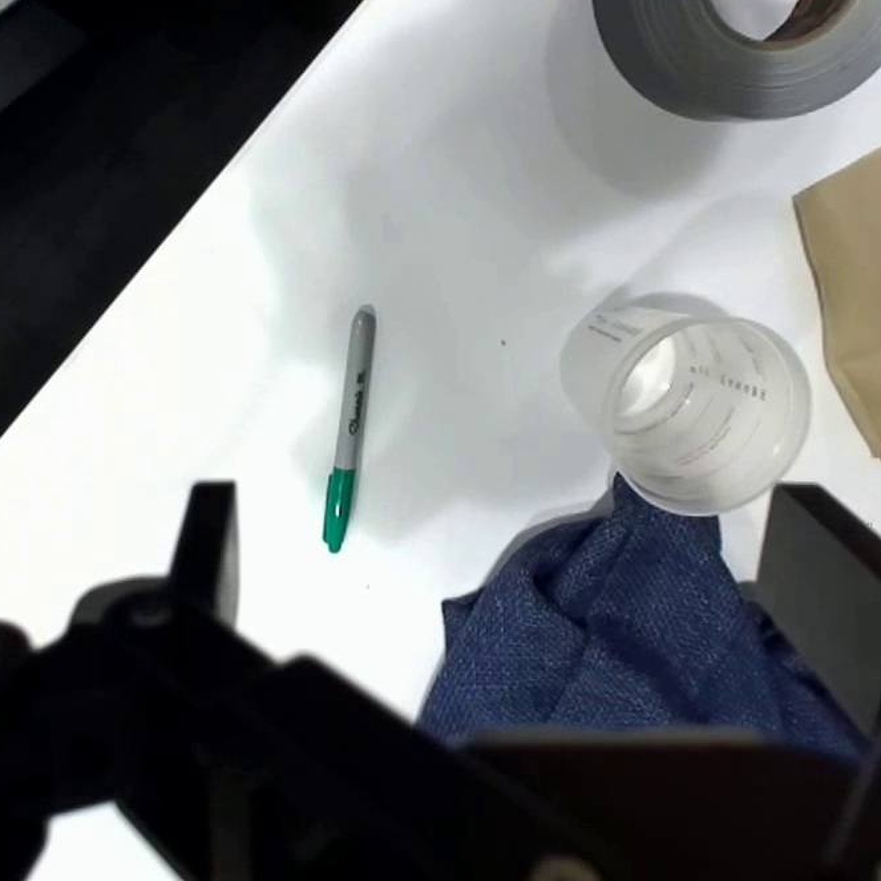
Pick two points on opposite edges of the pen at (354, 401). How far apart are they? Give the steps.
Actual size: about 13.8 cm
Edge pixels: (332, 551), (369, 305)
Size in the image = sqrt((369 - 332)^2 + (551 - 305)^2) = 249 px
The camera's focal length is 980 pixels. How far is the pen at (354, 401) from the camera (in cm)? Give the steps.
Distance from the camera = focal length * actual size / size in the image = 980 * 13.8 / 249 = 54.3 cm
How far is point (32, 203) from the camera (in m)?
1.20
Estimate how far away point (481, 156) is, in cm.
50.3
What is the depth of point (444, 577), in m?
0.57
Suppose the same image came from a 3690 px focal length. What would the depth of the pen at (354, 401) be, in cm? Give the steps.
Distance from the camera = focal length * actual size / size in the image = 3690 * 13.8 / 249 = 204.5 cm
